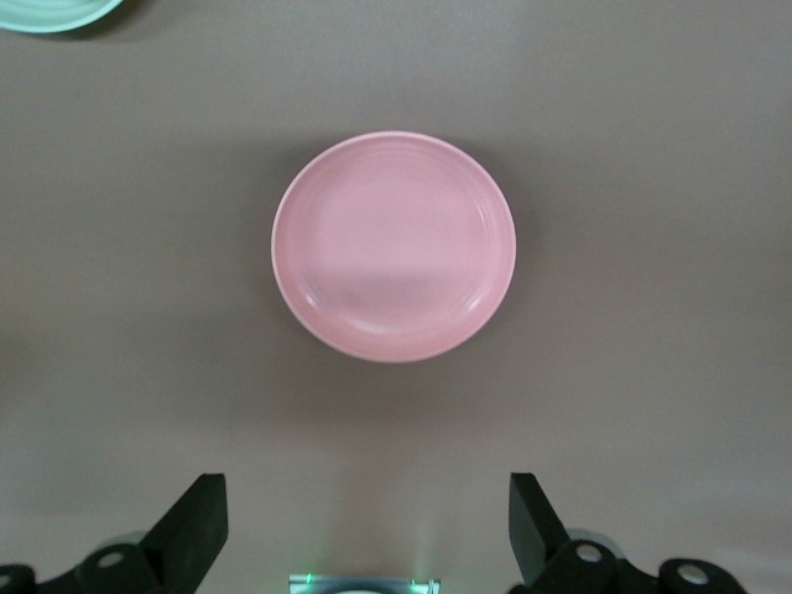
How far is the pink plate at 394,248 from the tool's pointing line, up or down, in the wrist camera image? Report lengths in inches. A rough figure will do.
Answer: Nudge it 3 inches up.
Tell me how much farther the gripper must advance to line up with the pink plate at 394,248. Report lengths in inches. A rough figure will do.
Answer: I'd say 10 inches.
